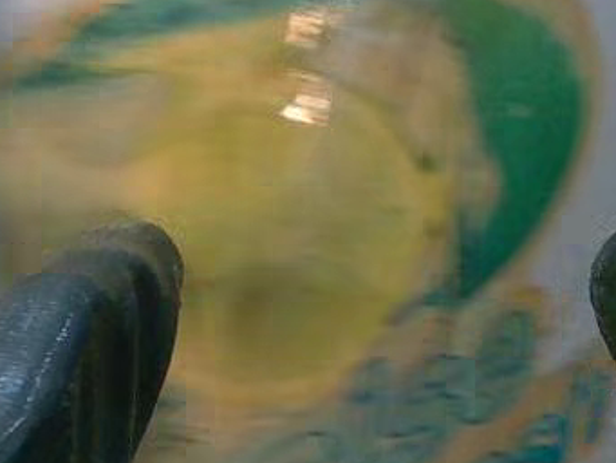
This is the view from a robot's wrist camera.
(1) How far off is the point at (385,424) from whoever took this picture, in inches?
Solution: 7.4 in
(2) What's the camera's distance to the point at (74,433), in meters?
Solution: 0.068 m
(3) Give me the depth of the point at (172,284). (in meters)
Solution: 0.096 m
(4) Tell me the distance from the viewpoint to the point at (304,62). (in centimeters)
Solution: 12.8 cm
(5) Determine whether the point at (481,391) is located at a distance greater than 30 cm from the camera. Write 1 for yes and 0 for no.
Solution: 0
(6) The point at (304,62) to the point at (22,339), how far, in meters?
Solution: 0.076 m
